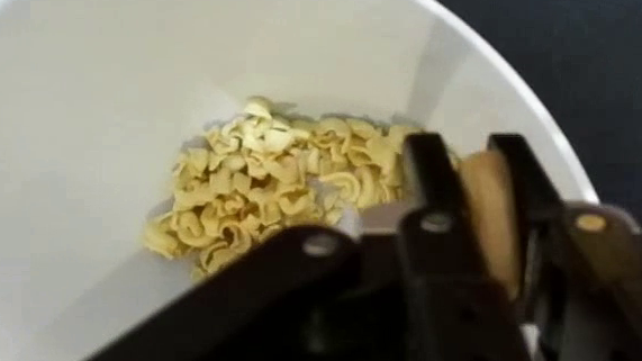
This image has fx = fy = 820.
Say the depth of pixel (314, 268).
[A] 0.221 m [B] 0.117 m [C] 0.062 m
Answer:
B
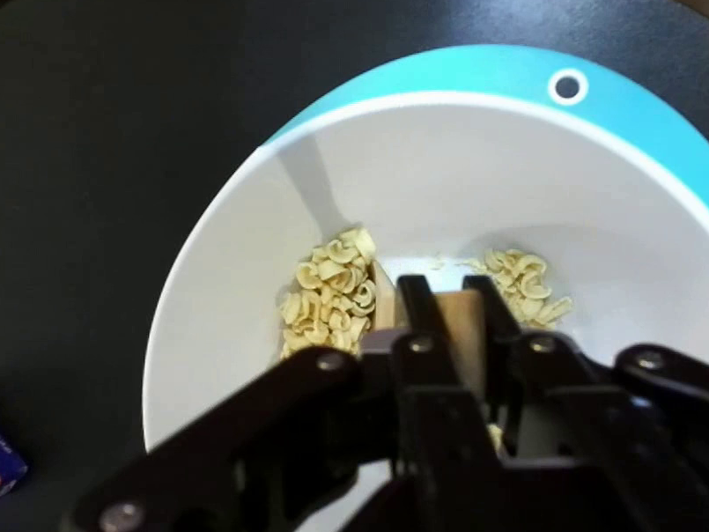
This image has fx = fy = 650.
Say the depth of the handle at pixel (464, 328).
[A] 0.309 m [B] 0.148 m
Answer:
B
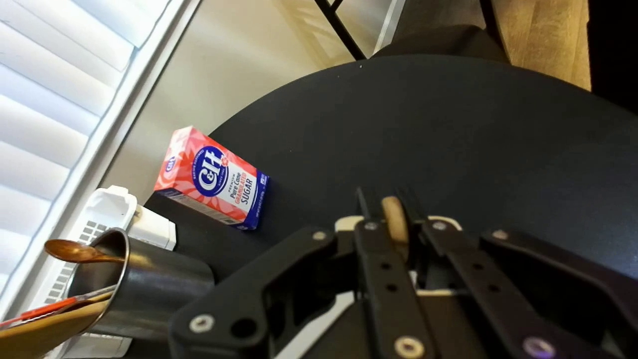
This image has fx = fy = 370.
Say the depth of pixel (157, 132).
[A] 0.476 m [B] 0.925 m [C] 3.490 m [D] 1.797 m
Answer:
B
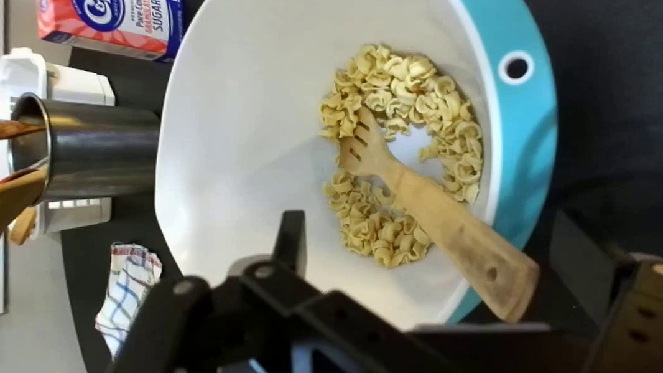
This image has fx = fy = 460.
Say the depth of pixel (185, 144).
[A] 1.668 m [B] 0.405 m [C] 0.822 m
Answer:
B
